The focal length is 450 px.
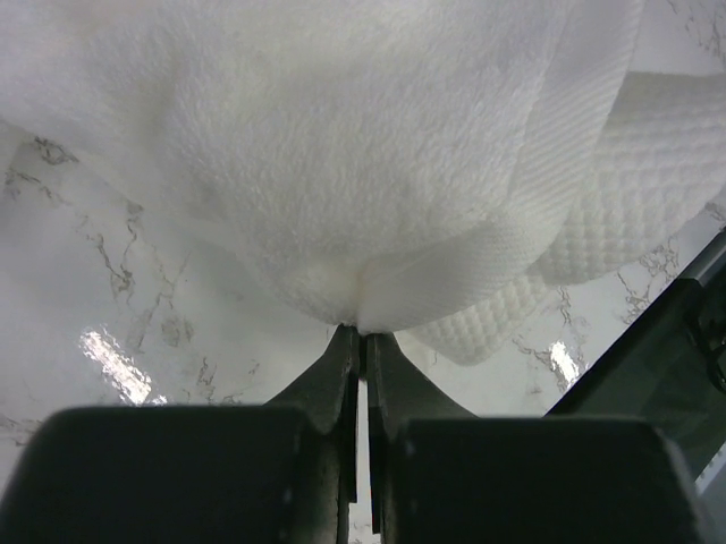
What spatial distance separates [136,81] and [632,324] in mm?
303

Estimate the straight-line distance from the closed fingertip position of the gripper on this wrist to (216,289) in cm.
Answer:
8.4

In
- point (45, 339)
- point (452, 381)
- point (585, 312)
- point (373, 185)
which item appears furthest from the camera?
point (585, 312)

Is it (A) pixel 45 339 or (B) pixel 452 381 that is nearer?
(A) pixel 45 339

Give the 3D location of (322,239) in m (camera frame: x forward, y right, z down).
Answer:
(0.106, -0.011, -0.008)

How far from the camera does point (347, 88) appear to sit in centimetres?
10.3

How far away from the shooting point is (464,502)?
0.030 m

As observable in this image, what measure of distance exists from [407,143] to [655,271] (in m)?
0.272

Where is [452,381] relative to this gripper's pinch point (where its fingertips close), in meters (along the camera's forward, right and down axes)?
(0.093, 0.047, 0.040)

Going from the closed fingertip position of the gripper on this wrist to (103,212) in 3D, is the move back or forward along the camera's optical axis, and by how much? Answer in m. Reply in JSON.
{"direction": "forward", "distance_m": 0.033}

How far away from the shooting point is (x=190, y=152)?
107mm

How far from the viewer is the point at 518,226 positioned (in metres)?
0.096

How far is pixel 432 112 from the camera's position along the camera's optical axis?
0.323ft

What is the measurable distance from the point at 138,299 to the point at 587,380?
25.6cm

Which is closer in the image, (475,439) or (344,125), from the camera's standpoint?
(475,439)

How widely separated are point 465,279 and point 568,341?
19.8 centimetres

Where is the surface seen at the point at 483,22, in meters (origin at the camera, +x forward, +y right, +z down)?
(0.106, 0.028, -0.061)

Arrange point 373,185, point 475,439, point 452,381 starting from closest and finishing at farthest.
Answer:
1. point 475,439
2. point 373,185
3. point 452,381

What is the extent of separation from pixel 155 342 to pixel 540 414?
0.704ft

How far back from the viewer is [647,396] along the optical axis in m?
0.291

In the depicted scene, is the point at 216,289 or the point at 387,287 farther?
the point at 216,289

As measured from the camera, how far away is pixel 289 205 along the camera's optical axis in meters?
0.104

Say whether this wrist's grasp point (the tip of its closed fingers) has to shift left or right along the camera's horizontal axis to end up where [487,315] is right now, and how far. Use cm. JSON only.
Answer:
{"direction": "right", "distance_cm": 3.6}

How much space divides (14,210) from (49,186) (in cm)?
1.5

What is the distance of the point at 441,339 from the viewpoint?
13.7 centimetres

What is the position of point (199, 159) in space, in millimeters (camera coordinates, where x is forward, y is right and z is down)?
(107, -41, -28)

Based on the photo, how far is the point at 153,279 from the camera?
0.622ft
